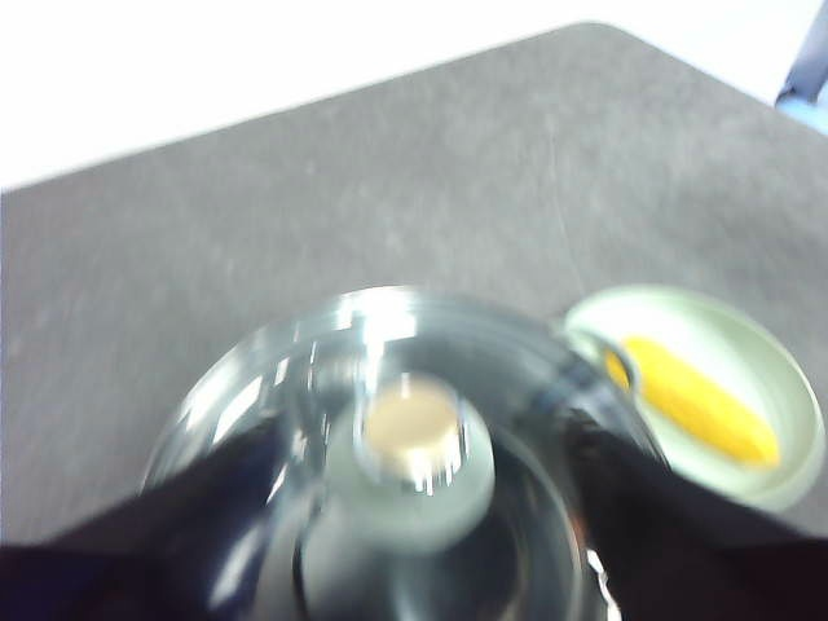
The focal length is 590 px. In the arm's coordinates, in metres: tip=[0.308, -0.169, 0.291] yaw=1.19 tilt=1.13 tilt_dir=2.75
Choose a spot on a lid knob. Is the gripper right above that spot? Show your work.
Lid knob: pixel (410, 456)
Going straight down, the gripper lands: below the picture
Offset right in the picture ≈ -0.003 m
Offset up in the picture ≈ 0.040 m
Picture right, in the arm's axes = (cos(yaw), sin(yaw)) = (cos(1.19), sin(1.19)) = (0.372, 0.928)
Picture up, in the arm's axes = (-sin(yaw), cos(yaw)) = (-0.928, 0.372)
Move = offset right × picture right + offset up × picture up = -0.003 × (0.372, 0.928) + 0.040 × (-0.928, 0.372) = (-0.038, 0.012) m
New position = tip + move = (0.308, -0.169) + (-0.038, 0.012) = (0.270, -0.157) m
Length of the move = √((-0.038)² + 0.012²) = 0.040 m
Lined up (within 0.02 m)? 0.040 ≥ 0.02, so no
